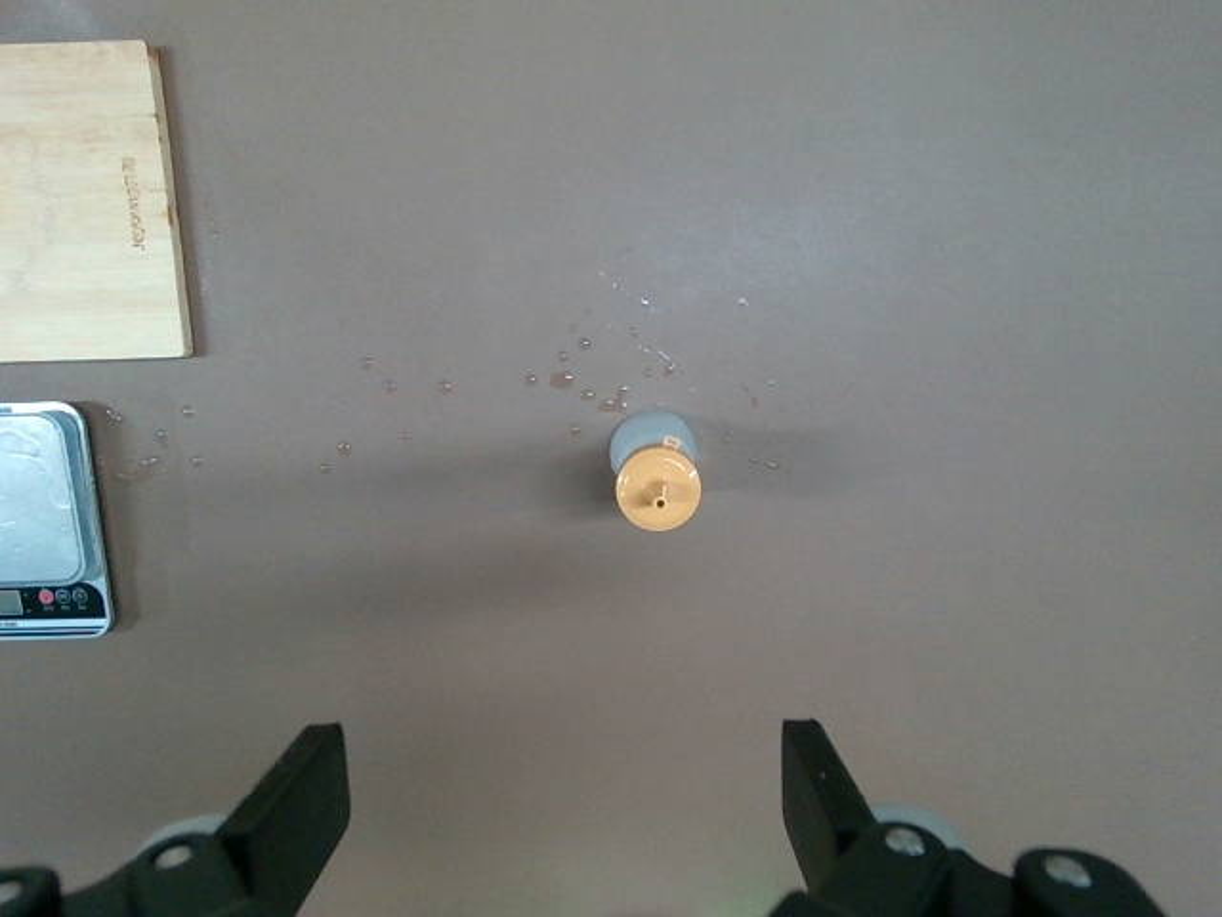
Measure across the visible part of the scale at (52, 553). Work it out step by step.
Physical size ≈ 20.3 cm
Opposite edges: (56, 404), (56, 637)
Size in pixels = 637 - 404 = 233 px
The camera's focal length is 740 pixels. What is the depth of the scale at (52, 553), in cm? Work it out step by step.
Distance from the camera = focal length × physical size / size in pixels = 740 × 20.3 / 233 = 64.5 cm
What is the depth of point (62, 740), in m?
0.68
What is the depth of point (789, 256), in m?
0.59
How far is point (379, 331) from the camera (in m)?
0.61
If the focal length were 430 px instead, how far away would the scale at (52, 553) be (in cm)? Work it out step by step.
Distance from the camera = focal length × physical size / size in pixels = 430 × 20.3 / 233 = 37.5 cm
